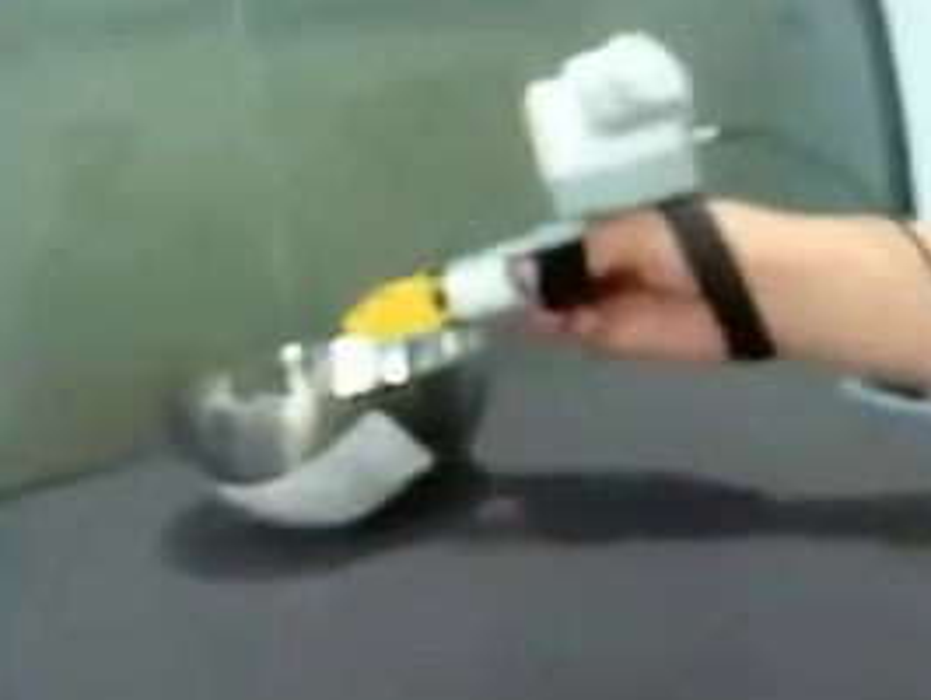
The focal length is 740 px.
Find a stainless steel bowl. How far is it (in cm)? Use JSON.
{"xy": [309, 435], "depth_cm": 34.6}
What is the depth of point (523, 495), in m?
0.43
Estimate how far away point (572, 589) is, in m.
0.31
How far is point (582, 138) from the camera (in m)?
0.30
